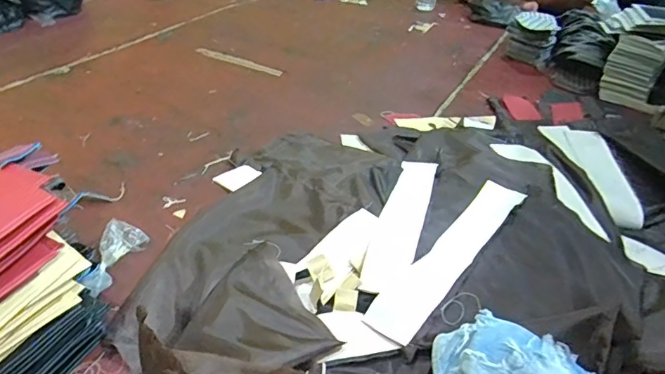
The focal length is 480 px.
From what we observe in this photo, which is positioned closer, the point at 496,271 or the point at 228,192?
the point at 496,271

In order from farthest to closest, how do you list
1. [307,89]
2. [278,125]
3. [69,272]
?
1. [307,89]
2. [278,125]
3. [69,272]

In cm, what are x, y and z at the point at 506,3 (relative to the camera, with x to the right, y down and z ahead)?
(83.5, -88.2, 230.2)

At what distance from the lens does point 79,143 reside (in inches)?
42.96

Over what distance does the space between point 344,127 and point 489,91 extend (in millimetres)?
600

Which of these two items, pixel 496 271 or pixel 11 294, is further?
pixel 496 271

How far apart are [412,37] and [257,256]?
1601mm

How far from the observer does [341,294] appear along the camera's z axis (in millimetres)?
697

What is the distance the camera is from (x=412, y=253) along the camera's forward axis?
2.503 feet

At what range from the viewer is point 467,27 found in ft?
7.215

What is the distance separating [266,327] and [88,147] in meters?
0.713

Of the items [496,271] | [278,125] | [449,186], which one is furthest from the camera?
[278,125]

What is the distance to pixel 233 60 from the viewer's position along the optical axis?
1.624m

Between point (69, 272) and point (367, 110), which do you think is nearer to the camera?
point (69, 272)

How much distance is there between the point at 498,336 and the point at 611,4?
8.282 ft

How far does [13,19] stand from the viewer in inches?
70.10

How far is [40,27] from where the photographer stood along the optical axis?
6.049ft

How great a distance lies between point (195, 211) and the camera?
0.931m

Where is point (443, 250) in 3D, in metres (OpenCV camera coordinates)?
(0.184, 0.105, 0.793)

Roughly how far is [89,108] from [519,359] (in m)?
1.177

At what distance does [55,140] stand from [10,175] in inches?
23.72

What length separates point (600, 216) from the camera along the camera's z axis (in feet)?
3.025

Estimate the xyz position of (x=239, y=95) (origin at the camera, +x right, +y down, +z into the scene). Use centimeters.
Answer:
(-27.1, -26.7, 139.8)
